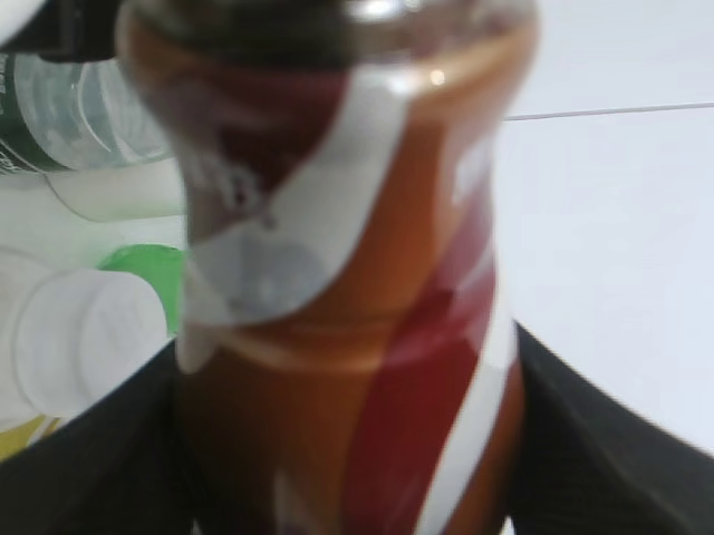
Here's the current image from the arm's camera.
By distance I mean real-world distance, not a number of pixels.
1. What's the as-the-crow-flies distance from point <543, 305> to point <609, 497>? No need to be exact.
approx 43 cm
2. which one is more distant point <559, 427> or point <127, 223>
That's point <127, 223>.
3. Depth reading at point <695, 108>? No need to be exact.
It's roughly 51 cm from the lens.
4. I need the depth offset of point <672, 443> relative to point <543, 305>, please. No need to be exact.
Around -40 cm, I think.
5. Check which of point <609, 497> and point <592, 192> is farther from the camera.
Point <592, 192> is more distant.
